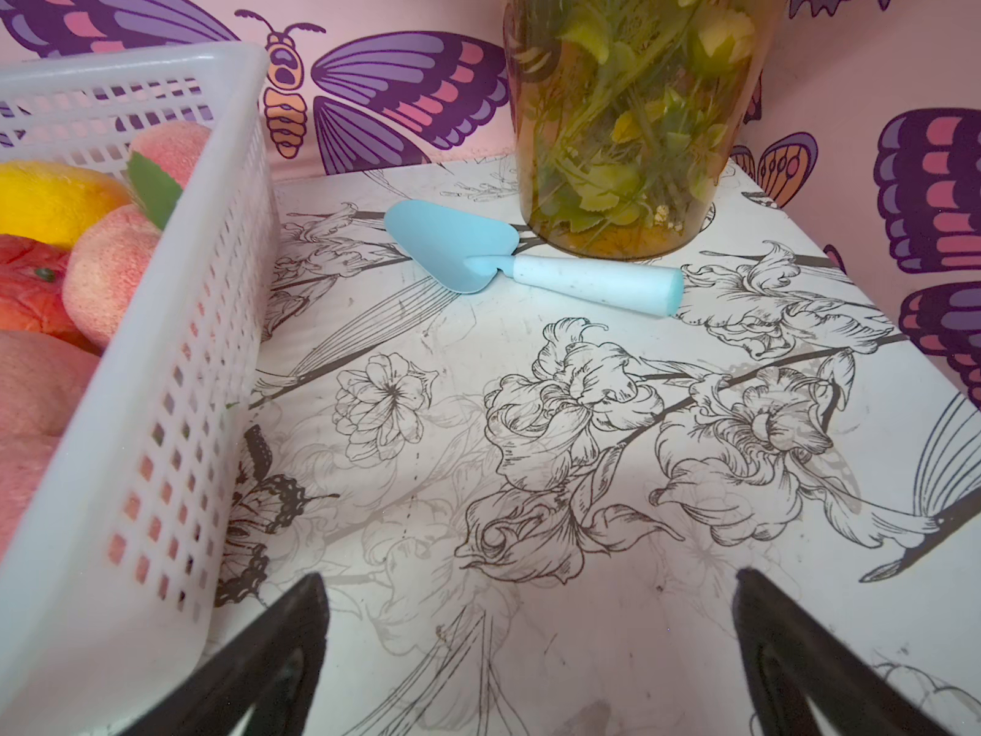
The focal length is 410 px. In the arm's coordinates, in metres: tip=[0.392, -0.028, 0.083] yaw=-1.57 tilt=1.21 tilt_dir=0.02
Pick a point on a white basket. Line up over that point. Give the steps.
White basket: at (103, 637)
Going straight down, the gripper lands at: (539, 660)
Offset right in the picture ≈ -0.100 m
Offset up in the picture ≈ -0.007 m (measured parallel to the ground, though from here the point appears above the landing spot)
Picture right, in the arm's axes = (cos(yaw), sin(yaw)) = (cos(-1.57), sin(-1.57)) = (0.001, -1.000)
Picture up, in the arm's axes = (-sin(yaw), cos(yaw)) = (1.000, 0.001)
Move = offset right * picture right + offset up * picture up = -0.100 * (0.001, -1.000) + (-0.007) * (1.000, 0.001) = (-0.007, 0.100) m
Goal = tip + move = (0.392, -0.028) + (-0.007, 0.100) = (0.385, 0.072) m
Length of the move = sqrt((-0.007)^2 + 0.100^2) = 0.100 m
Already lined up (within 0.02 m)? 0.100 >= 0.02, so no
